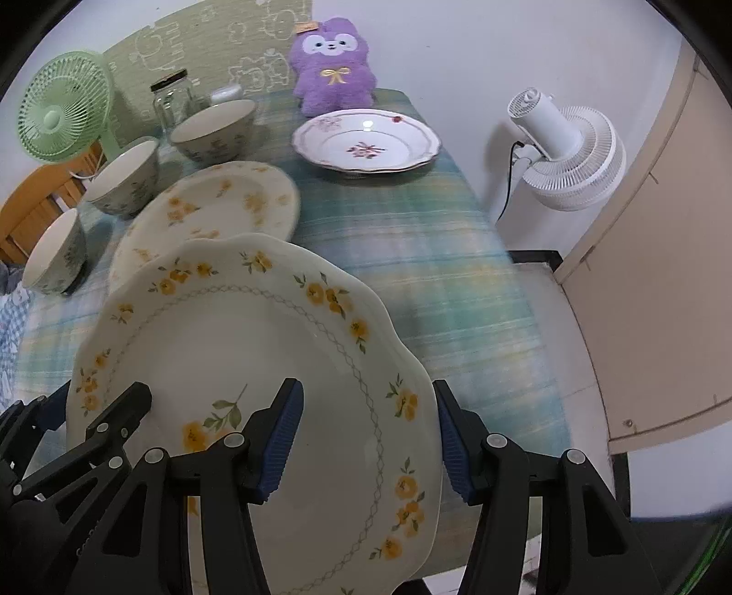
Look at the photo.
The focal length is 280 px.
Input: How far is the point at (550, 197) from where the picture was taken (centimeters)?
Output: About 45.9 cm.
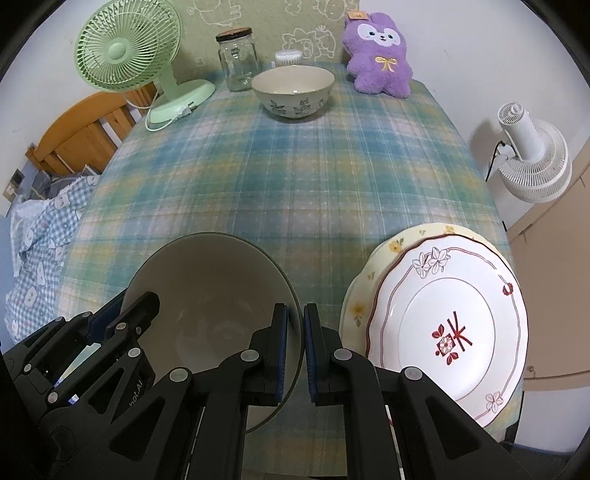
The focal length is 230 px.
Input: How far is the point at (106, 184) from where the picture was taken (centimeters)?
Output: About 30.6 cm.
